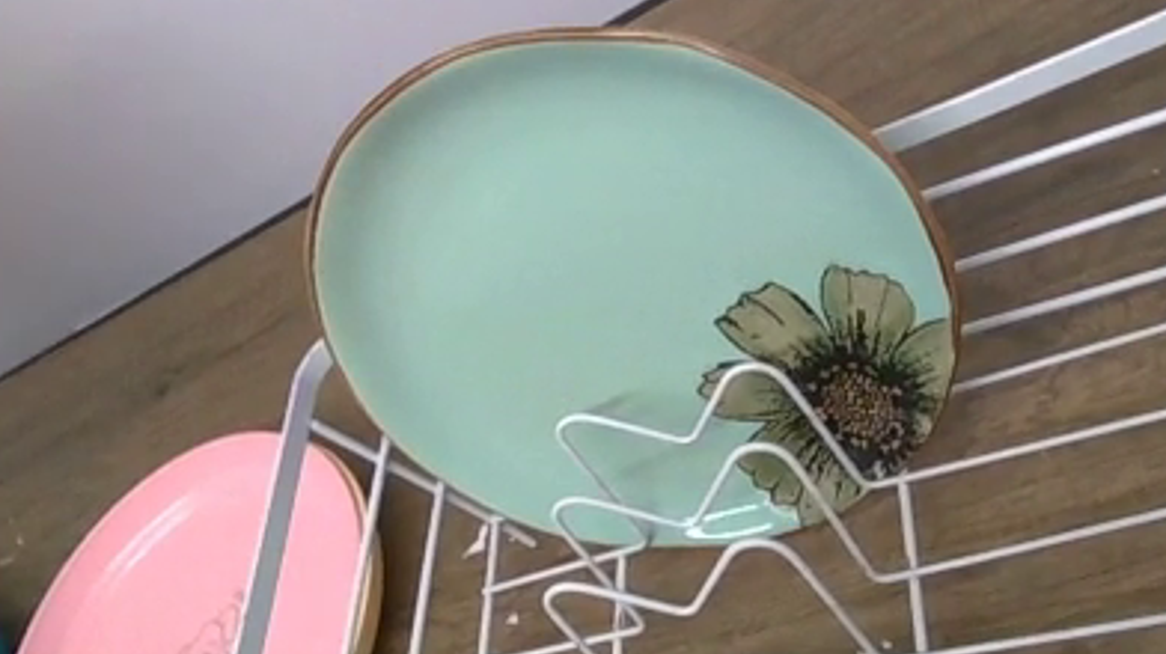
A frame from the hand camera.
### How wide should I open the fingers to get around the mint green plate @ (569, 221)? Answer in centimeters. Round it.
19 cm.

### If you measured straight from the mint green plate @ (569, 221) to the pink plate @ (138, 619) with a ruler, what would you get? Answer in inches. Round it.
14 in.

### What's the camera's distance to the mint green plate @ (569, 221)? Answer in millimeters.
344 mm.

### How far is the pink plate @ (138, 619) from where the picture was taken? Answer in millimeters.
547 mm.

